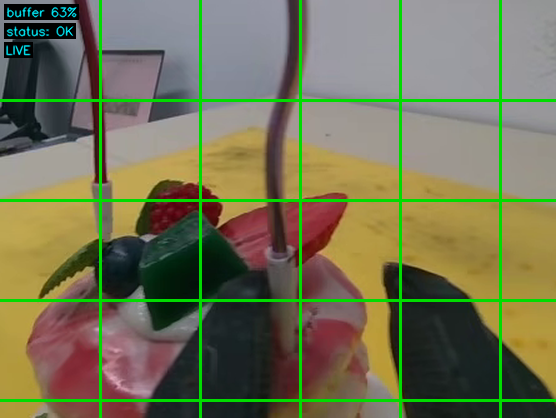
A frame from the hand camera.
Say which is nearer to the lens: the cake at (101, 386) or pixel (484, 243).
cake at (101, 386)
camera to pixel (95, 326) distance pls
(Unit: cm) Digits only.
10.7
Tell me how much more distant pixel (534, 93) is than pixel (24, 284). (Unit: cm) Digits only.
32.3
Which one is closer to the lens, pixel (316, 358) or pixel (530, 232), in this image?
pixel (316, 358)
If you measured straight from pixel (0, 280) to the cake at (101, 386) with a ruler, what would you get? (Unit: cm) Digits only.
20.8
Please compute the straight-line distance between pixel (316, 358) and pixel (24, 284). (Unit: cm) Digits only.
22.1
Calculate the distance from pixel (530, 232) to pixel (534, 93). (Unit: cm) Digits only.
35.7
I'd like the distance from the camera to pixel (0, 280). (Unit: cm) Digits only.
26.9
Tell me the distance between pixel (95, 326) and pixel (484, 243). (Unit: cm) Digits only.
24.8
